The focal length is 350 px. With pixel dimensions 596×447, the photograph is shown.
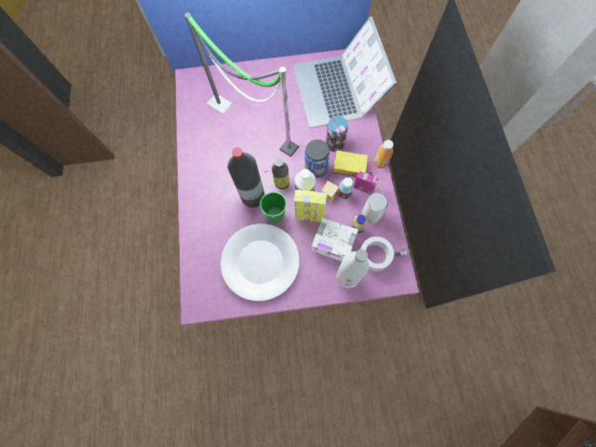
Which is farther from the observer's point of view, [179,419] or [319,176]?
[179,419]

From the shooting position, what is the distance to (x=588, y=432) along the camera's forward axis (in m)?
1.52

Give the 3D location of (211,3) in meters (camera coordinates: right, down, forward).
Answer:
(-0.295, -0.755, 1.208)

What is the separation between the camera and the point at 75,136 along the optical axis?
82.47 inches

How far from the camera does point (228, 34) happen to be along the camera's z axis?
133.6cm

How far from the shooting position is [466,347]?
1.95m

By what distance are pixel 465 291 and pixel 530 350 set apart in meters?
0.81

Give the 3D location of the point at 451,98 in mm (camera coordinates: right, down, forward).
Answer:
(617, -505, 1419)

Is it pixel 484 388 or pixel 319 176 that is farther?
pixel 484 388

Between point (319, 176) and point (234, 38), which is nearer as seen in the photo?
point (319, 176)

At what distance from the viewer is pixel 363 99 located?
1340 millimetres

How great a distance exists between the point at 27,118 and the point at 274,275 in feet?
5.67

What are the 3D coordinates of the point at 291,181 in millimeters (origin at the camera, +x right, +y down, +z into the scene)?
(-22, -155, 1285)

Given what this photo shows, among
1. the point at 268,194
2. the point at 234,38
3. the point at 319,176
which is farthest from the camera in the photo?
the point at 234,38

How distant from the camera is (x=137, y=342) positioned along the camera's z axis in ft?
6.54

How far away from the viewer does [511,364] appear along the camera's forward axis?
6.284ft

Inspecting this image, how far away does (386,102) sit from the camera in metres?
2.48

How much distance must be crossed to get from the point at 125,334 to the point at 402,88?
7.927ft

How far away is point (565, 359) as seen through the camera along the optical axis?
1.92 metres

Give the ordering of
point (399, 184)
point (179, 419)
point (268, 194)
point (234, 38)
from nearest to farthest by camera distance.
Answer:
point (268, 194), point (234, 38), point (179, 419), point (399, 184)

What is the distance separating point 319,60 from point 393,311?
4.544 feet

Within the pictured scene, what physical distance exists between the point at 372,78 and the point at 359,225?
0.57 m

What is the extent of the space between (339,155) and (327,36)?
51.6 centimetres
